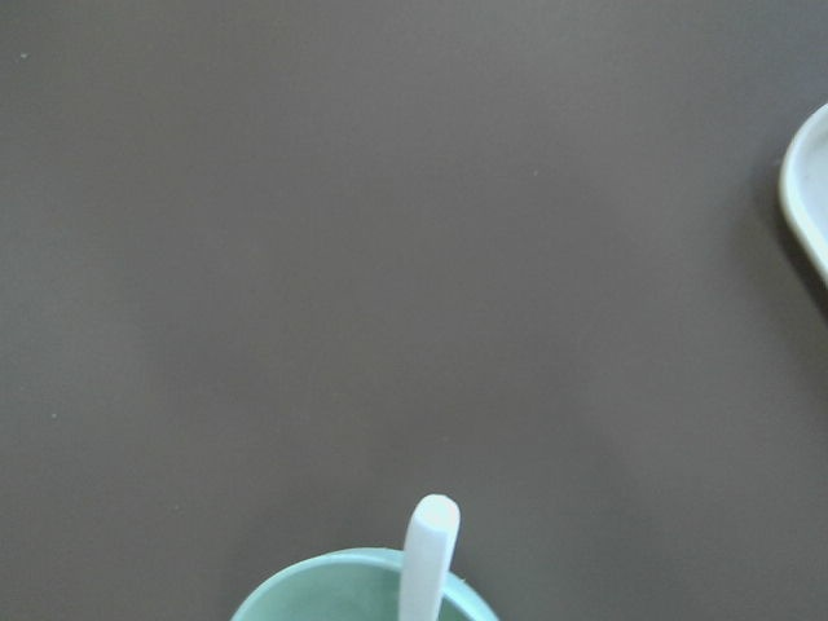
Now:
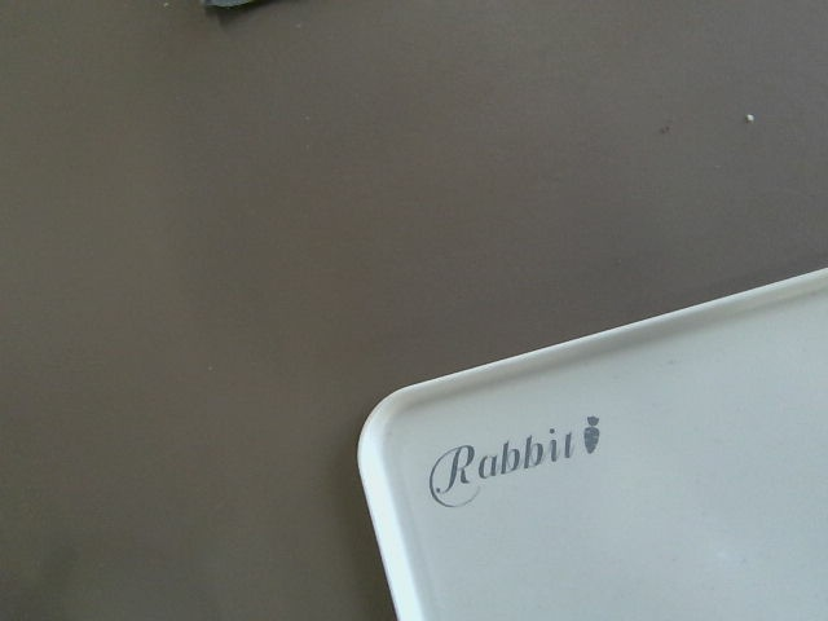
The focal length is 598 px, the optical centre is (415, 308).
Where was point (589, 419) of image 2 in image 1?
out of view
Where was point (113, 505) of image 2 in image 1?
[444, 365]
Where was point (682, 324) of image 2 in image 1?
out of view
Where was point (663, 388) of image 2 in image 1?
out of view
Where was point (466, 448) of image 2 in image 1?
out of view
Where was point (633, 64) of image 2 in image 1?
out of view
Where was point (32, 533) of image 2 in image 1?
[349, 424]
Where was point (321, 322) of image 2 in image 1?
[669, 78]
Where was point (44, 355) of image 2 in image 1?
[319, 219]
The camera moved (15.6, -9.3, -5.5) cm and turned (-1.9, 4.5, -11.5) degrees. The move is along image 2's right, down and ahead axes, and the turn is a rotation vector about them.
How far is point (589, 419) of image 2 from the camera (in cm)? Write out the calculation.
Same point in image 1: out of view, so can't triangulate
Depth by eye ≈ 28.4 cm
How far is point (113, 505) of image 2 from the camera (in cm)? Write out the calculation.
Same point in image 1: (444, 365)
Lens distortion: small
With the camera's turn undone = (444, 365) rotated by (1.9, -4.5, 11.5) degrees = (387, 345)
Shift in x = 387 - 113 = 274 px
Pixels from centre = 387 - 415 = -28 px
Depth = (focal length × move right - pixels from centre × move ahead) / shift = (598 × 15.6 - (-28) × (-5.5)) / 274 = (9328.8 - 154) / 274 = 9174.8 / 274 = 33.5 cm
